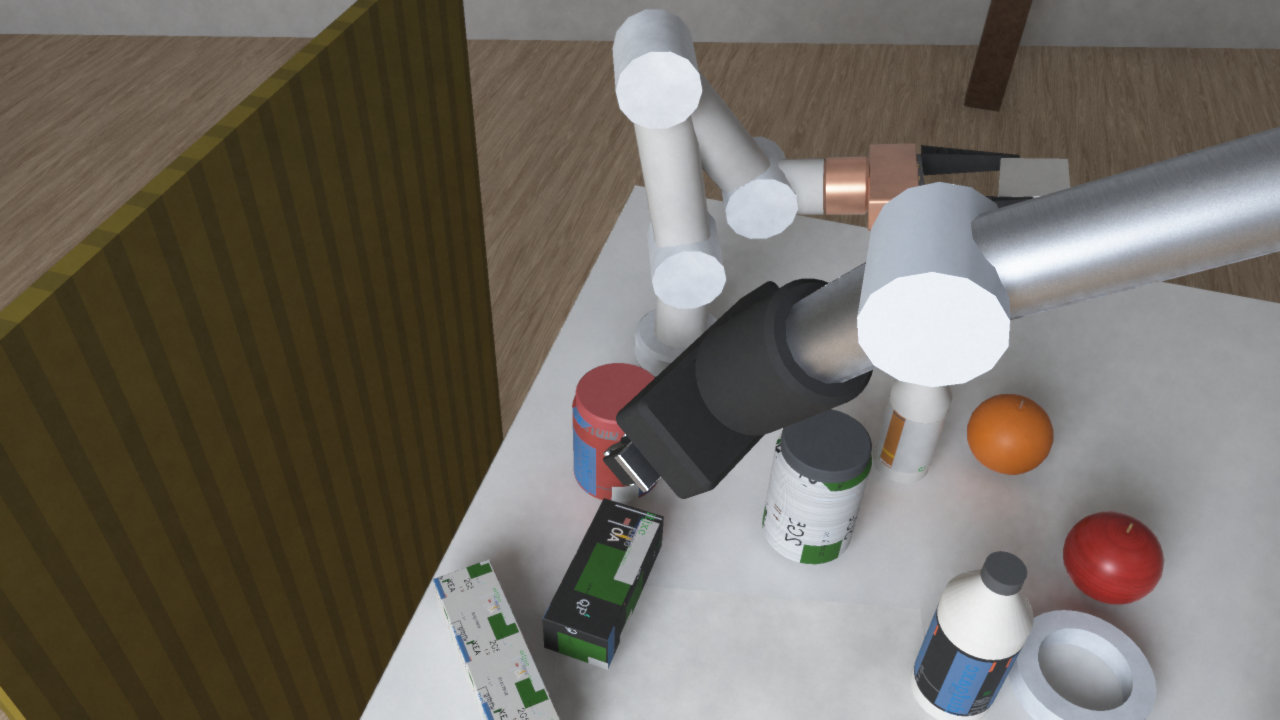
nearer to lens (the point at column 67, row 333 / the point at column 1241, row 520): The point at column 67, row 333.
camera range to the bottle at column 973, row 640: 76.2 centimeters.
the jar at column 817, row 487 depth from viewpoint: 87.4 centimeters.
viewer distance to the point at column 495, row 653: 82.9 centimeters.
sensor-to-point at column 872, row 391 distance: 112.0 centimeters.
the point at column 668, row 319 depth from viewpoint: 108.7 centimeters.
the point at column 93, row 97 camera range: 277.9 centimeters.
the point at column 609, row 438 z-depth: 93.0 centimeters.
